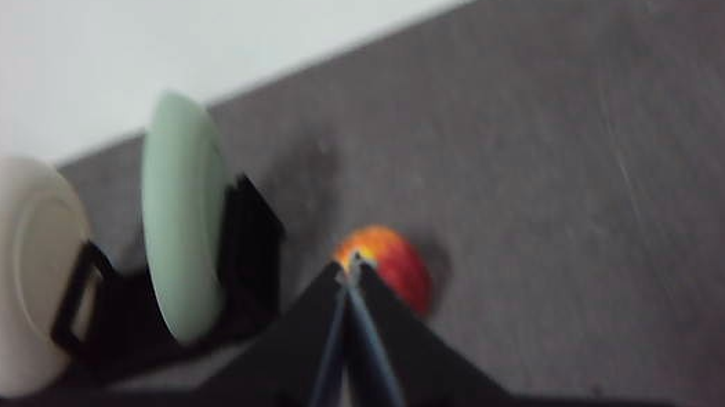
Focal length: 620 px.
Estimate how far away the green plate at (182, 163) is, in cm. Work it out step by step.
Real span ~ 17.8 cm
Edge pixels: (185, 97), (185, 342)
Span in the image = 342 - 97 = 245 px
Depth = focal length * real span / span in the image = 620 * 17.8 / 245 = 45.0 cm
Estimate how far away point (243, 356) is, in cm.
8.8
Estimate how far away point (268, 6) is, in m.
0.754
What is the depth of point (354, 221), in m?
0.561
